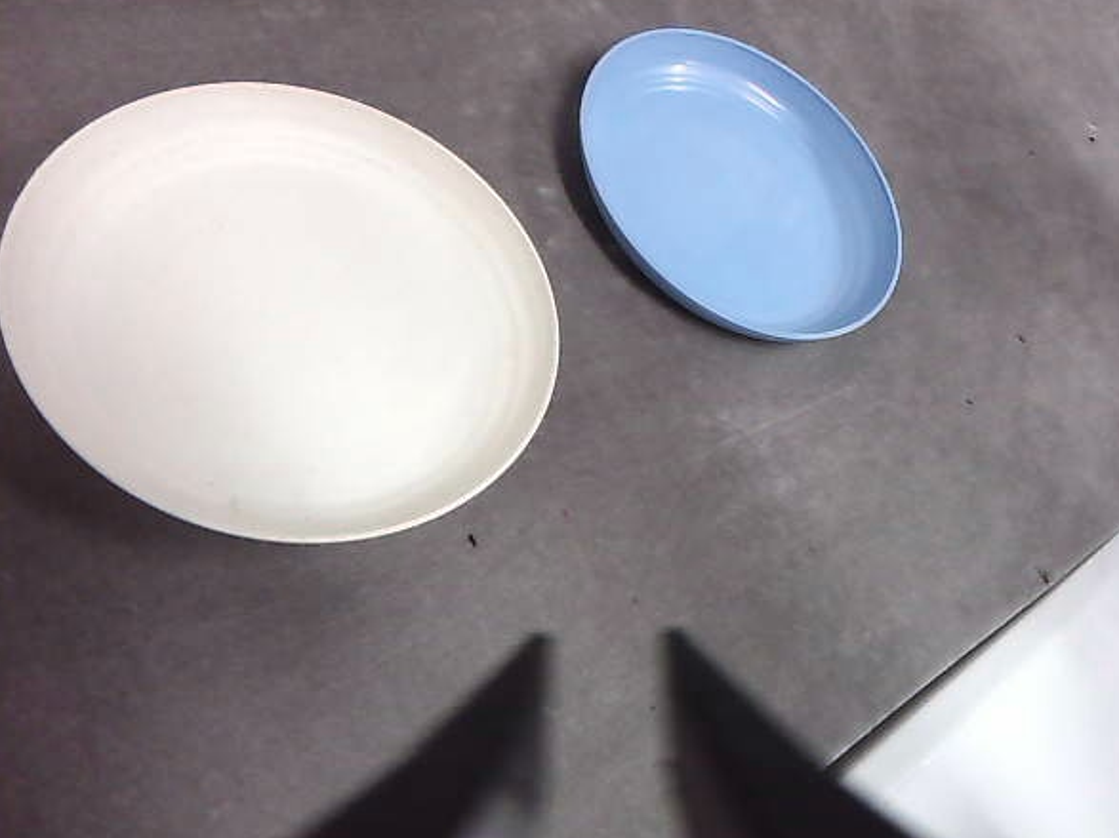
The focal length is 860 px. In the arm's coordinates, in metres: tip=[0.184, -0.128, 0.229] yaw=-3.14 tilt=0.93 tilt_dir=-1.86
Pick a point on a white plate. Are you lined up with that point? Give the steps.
White plate: at (275, 309)
Where the gripper would land if lowered vertically: (388, 824)
Offset right in the picture ≈ -0.071 m
Offset up in the picture ≈ 0.187 m
Picture right, in the arm's axes = (cos(yaw), sin(yaw)) = (cos(-3.14), sin(-3.14)) = (-1.000, -0.002)
Picture up, in the arm's axes = (-sin(yaw), cos(yaw)) = (0.002, -1.000)
Move = offset right · picture right + offset up · picture up = -0.071 · (-1.000, -0.002) + 0.187 · (0.002, -1.000) = (0.071, -0.187) m
New position = tip + move = (0.184, -0.128) + (0.071, -0.187) = (0.255, -0.315) m
Distance to move = √(0.071² + (-0.187)²) = 0.200 m
Lined up (within 0.02 m)? 0.200 ≥ 0.02, so no
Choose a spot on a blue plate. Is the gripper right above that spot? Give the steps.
Blue plate: at (736, 185)
Where the gripper would land if lowered vertically: (388, 824)
Offset right in the picture ≈ 0.152 m
Offset up in the picture ≈ 0.339 m
Picture right, in the arm's axes = (cos(yaw), sin(yaw)) = (cos(-3.14), sin(-3.14)) = (-1.000, -0.002)
Picture up, in the arm's axes = (-sin(yaw), cos(yaw)) = (0.002, -1.000)
Move = offset right · picture right + offset up · picture up = 0.152 · (-1.000, -0.002) + 0.339 · (0.002, -1.000) = (-0.151, -0.339) m
New position = tip + move = (0.184, -0.128) + (-0.151, -0.339) = (0.033, -0.467) m
Distance to move = √((-0.151)² + (-0.339)²) = 0.371 m
Lined up (within 0.02 m)? 0.371 ≥ 0.02, so no
